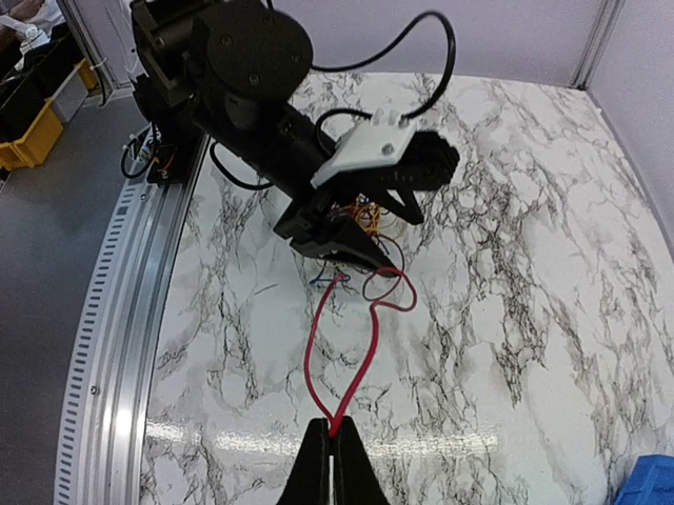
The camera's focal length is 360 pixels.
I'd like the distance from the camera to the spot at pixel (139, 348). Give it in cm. 36.7
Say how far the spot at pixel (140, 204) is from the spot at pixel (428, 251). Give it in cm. 39.6
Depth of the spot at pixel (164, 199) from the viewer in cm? 47.5
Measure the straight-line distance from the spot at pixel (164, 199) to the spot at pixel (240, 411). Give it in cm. 30.9
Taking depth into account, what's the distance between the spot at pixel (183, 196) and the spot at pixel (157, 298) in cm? 15.1
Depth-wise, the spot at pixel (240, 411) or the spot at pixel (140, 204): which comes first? spot at pixel (240, 411)
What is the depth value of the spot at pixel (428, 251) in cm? 40.6
